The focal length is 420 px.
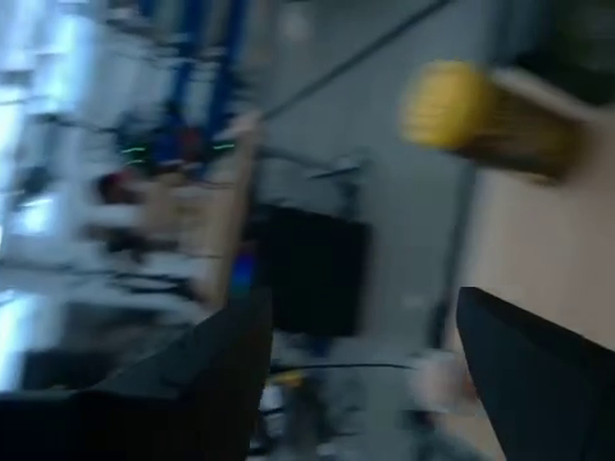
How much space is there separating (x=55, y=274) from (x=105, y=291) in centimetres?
58.5

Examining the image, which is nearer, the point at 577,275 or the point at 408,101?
the point at 577,275

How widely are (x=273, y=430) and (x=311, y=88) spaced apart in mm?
2579

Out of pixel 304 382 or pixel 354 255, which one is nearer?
pixel 354 255

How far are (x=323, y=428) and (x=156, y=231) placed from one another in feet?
5.09

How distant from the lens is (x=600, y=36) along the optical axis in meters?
0.20

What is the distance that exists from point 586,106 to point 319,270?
179.7cm

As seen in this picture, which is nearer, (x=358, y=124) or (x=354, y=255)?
(x=354, y=255)

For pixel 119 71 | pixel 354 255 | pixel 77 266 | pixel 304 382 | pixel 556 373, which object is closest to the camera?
pixel 556 373

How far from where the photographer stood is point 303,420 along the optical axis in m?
2.41

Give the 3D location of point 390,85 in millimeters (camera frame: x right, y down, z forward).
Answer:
(469, -821, 2319)

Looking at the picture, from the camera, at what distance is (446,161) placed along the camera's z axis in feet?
5.71

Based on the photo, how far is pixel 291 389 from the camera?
2.35 m

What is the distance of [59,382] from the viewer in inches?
80.33

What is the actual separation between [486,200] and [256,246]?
6.030 feet

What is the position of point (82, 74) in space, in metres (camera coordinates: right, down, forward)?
(-2.137, -1.485, 4.084)

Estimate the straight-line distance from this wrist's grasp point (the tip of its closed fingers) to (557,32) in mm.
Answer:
182

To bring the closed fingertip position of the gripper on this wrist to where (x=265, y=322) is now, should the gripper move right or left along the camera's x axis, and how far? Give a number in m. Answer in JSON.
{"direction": "left", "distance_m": 0.026}

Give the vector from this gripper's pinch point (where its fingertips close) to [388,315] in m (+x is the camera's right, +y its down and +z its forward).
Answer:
(0.361, 0.375, 1.790)

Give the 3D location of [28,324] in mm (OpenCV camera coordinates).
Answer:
(-2337, 793, 3608)

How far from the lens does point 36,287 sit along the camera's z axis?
11.958 feet

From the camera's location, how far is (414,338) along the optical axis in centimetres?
170.9

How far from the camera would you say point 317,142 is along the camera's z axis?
3119 millimetres

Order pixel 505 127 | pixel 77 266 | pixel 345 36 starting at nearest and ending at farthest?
pixel 505 127 → pixel 345 36 → pixel 77 266

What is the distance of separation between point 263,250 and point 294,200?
1319mm

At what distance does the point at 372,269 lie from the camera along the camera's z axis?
210.4 centimetres

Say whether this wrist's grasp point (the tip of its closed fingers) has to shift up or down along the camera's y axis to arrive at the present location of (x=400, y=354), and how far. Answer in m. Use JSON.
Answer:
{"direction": "down", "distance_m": 0.515}
